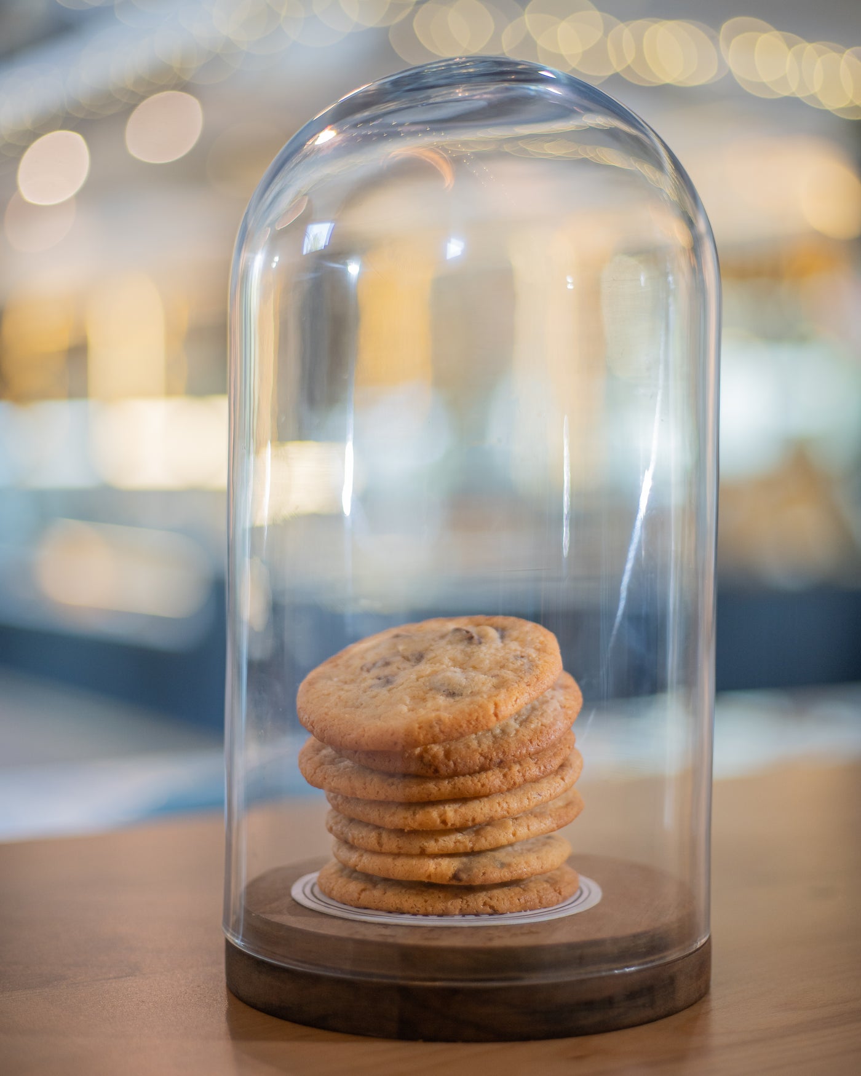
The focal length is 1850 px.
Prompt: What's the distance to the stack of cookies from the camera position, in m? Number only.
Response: 0.562

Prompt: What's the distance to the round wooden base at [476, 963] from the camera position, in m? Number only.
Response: 0.541

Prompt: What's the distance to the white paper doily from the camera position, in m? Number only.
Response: 0.565

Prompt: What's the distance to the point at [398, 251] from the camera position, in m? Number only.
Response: 0.641

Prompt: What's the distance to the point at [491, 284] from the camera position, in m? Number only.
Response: 0.658

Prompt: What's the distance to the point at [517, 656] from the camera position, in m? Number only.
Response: 0.587

